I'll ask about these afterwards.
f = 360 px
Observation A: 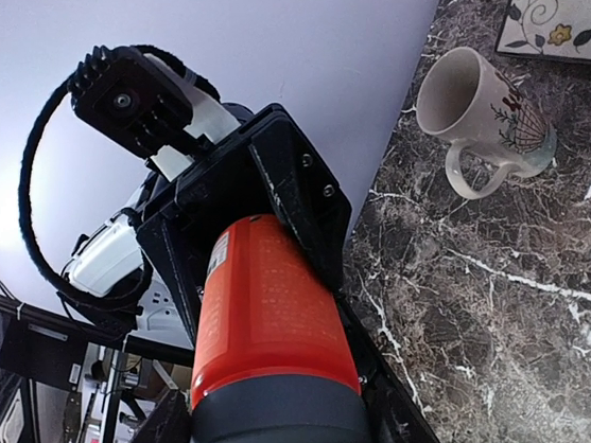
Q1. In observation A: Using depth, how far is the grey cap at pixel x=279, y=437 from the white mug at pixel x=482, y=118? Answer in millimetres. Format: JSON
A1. {"value_mm": 291}

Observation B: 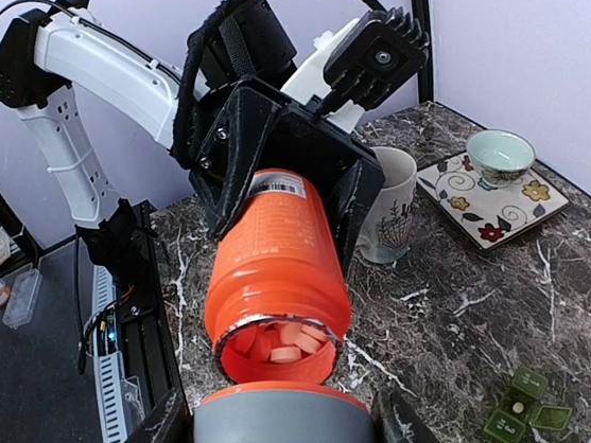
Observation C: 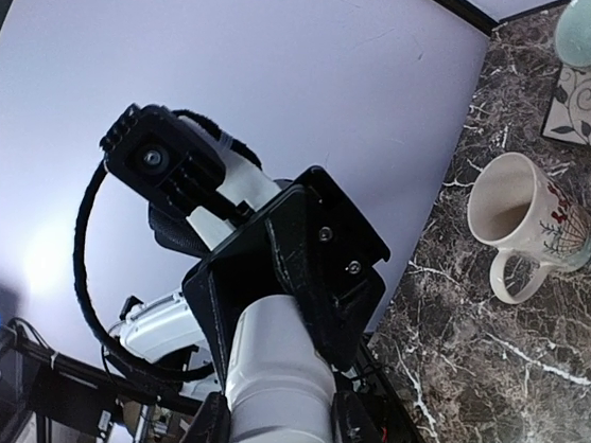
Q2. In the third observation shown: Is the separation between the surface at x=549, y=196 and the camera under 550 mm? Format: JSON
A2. {"value": true}

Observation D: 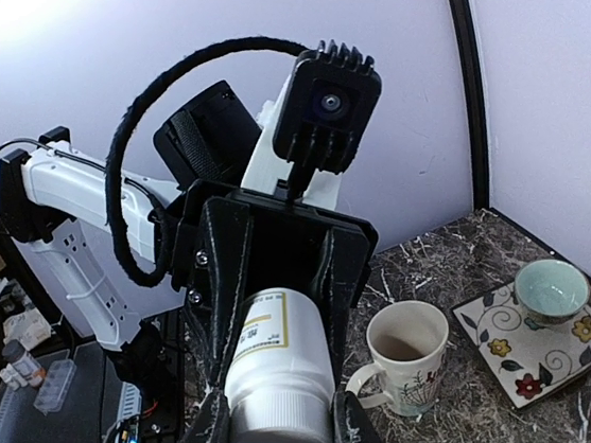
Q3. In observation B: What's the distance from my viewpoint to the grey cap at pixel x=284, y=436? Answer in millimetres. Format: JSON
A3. {"value_mm": 65}

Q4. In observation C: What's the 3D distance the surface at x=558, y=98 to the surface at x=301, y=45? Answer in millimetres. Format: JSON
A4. {"value_mm": 435}

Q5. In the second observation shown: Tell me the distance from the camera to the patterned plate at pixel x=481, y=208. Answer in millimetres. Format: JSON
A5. {"value_mm": 517}

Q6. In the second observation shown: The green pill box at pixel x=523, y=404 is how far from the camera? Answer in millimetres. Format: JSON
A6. {"value_mm": 297}

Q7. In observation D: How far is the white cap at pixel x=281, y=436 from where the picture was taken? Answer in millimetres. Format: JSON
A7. {"value_mm": 76}

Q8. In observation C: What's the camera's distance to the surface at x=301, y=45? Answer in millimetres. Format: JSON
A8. {"value_mm": 604}

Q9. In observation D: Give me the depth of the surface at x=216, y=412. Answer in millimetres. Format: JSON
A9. {"value_mm": 79}

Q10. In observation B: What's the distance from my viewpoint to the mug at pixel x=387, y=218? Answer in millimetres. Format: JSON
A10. {"value_mm": 430}

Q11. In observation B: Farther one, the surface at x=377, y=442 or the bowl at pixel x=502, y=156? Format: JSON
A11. {"value": "bowl at pixel x=502, y=156"}

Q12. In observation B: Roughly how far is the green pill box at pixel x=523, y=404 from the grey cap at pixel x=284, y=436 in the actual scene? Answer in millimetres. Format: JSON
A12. {"value_mm": 367}

